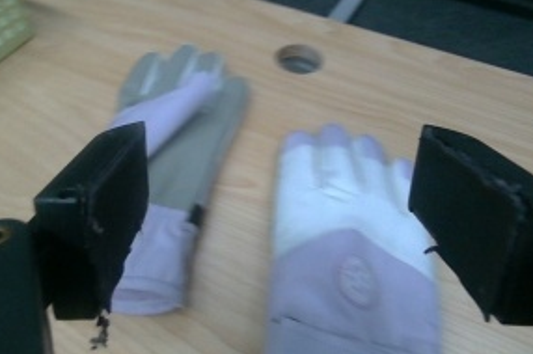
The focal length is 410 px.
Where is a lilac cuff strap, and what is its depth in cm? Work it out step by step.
Pixel: (151, 287)
Edge pixels: (145, 313), (166, 207)
Apparent size = sqrt((166 - 145)^2 + (313 - 207)^2) = 108 px
True size: about 6.7 cm
Distance from the camera = focal length * true size / apparent size = 410 * 6.7 / 108 = 25.4 cm
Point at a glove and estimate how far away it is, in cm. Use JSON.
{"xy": [181, 95], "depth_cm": 31.8}
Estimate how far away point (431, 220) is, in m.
0.090
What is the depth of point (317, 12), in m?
1.525
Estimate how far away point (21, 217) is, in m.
0.300
